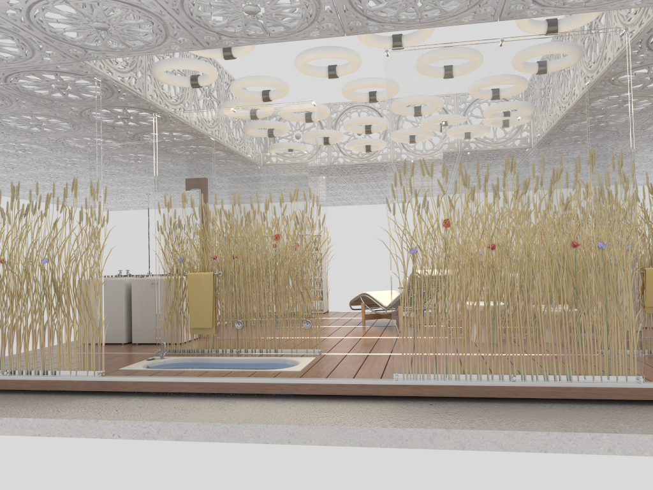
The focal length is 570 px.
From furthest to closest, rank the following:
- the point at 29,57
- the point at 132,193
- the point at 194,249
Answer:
the point at 132,193 > the point at 194,249 > the point at 29,57

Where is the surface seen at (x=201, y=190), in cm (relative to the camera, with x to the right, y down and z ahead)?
(-134, -58, 604)

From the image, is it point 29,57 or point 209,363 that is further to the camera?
point 209,363

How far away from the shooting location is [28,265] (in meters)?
4.97

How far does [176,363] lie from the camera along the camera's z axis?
5.70 metres

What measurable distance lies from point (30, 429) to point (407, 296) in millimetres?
2973

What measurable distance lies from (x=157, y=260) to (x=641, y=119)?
16.5ft

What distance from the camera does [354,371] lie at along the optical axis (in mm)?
4802

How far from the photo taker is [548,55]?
4.25 m

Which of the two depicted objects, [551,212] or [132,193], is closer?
[551,212]

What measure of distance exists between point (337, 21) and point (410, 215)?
1611 mm

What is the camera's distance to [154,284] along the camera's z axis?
6836mm

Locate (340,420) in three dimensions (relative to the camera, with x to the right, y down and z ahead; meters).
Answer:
(0.10, 1.21, 3.92)

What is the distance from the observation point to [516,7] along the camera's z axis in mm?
4246

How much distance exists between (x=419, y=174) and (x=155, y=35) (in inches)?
94.5

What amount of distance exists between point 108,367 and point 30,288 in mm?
1011

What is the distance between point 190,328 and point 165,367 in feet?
1.95

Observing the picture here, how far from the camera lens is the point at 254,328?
5889mm

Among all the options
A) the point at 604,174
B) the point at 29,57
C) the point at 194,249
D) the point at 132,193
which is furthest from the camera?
the point at 132,193

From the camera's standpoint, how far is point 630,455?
11.3ft

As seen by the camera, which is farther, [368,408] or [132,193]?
[132,193]

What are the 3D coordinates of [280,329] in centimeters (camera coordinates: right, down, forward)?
(-48, 87, 584)

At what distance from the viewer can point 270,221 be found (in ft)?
19.3
